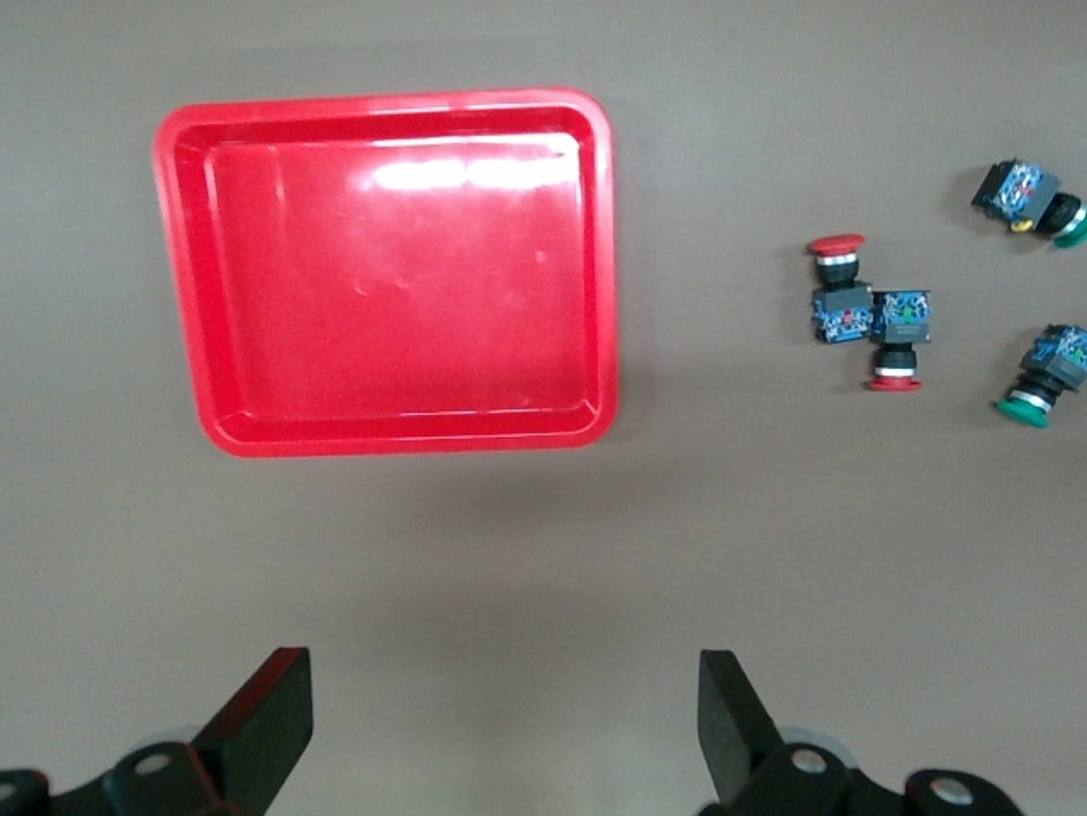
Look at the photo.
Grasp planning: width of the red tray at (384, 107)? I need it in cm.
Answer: 33.4 centimetres
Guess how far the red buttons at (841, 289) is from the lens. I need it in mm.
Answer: 492 millimetres
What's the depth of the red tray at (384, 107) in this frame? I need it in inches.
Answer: 18.2 inches
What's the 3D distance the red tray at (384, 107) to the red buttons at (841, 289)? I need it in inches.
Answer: 14.1 inches
